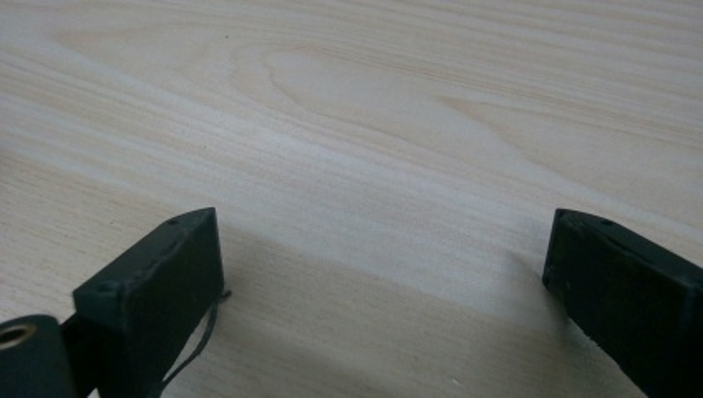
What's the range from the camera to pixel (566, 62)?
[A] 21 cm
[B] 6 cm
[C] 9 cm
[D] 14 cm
[D] 14 cm
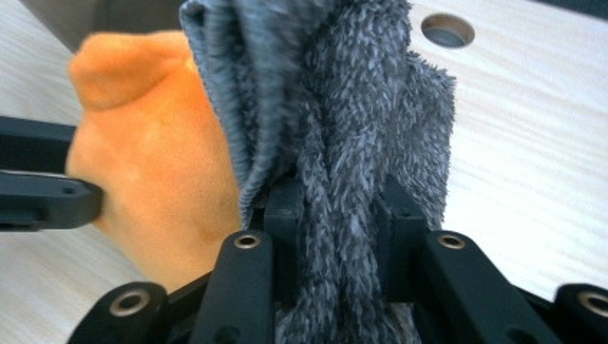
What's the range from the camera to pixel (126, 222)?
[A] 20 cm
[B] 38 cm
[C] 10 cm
[C] 10 cm
